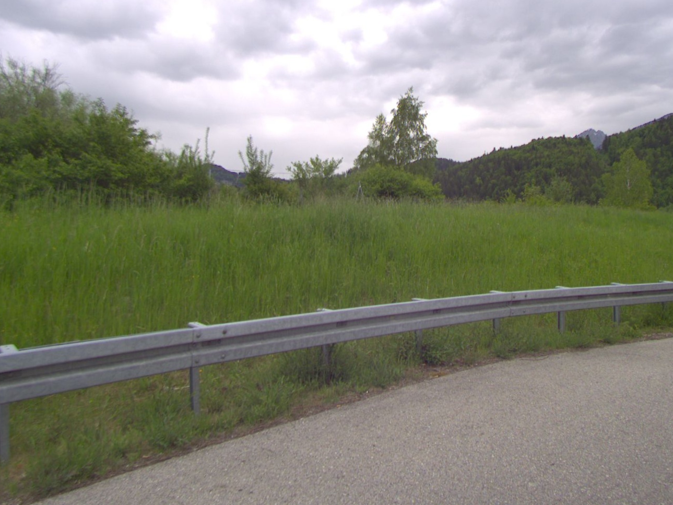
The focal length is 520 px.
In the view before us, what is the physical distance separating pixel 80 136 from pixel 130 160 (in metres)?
1.21

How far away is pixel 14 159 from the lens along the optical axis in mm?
11997

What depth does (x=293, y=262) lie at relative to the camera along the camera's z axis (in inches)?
341

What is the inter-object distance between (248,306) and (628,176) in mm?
60835

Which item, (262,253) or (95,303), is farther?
(262,253)

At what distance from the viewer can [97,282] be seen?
6.55 m

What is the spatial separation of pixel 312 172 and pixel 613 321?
40.5 ft

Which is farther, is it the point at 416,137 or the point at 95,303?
the point at 416,137

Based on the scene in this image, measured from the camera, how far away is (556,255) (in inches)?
433

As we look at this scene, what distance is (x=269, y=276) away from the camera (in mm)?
7183

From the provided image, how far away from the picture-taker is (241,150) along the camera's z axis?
53.2 ft

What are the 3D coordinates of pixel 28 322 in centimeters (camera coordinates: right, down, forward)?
(-324, 70, 563)

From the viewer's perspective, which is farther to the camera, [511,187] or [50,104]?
[511,187]

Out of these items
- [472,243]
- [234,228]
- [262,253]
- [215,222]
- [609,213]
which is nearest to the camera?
[262,253]

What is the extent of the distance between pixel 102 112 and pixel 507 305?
10340mm

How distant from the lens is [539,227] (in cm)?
1482

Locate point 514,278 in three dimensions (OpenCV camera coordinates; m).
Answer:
(3.34, 0.46, 9.66)

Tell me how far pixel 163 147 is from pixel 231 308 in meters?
11.7

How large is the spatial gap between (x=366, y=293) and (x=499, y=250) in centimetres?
425

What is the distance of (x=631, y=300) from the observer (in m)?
7.57

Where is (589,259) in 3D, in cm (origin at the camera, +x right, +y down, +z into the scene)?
(585, 16, 1181)

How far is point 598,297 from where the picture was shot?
7230mm

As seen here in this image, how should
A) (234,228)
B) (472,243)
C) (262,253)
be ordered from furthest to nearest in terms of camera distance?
(472,243) > (234,228) > (262,253)
